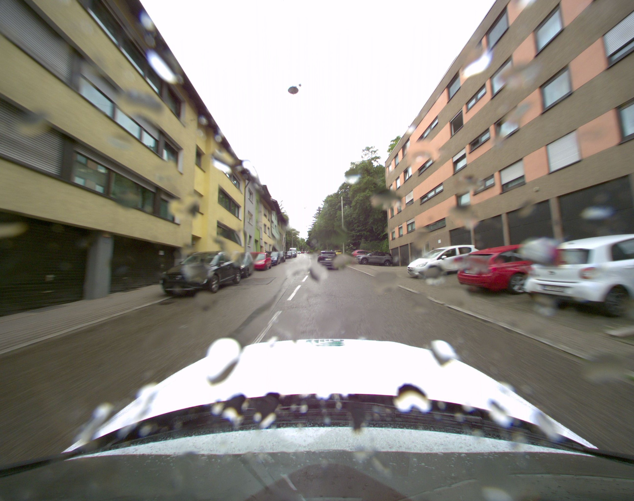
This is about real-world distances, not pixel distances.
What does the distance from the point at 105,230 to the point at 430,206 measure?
20.4m

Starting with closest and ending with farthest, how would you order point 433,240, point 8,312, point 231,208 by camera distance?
1. point 8,312
2. point 433,240
3. point 231,208

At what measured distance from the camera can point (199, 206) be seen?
52.7ft

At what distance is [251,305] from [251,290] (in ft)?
8.98

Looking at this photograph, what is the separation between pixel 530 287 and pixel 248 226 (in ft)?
82.6

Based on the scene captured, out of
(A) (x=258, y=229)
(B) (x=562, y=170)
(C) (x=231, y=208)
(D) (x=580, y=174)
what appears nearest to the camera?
(D) (x=580, y=174)

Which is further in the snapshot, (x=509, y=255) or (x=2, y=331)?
(x=509, y=255)

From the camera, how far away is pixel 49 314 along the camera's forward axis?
606 cm

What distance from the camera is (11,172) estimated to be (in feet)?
18.2

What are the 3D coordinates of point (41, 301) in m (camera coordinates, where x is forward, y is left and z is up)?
(6.59, 7.76, -1.43)

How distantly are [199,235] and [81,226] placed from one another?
8.27 metres

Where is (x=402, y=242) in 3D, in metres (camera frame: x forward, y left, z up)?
(25.54, -8.78, 0.71)

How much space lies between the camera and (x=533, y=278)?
20.0 ft

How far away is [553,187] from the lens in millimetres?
9904

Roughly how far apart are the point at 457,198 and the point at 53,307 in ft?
66.3

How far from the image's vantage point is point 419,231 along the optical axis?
21744mm

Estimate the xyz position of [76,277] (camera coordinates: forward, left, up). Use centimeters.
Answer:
(754, 777, -89)

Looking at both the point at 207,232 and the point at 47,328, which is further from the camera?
the point at 207,232

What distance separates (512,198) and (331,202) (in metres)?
42.7

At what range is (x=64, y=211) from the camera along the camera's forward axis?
6.70m

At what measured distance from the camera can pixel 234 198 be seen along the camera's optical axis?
71.1 feet

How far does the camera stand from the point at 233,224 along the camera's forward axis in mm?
21316

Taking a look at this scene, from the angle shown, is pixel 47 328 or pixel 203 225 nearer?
pixel 47 328
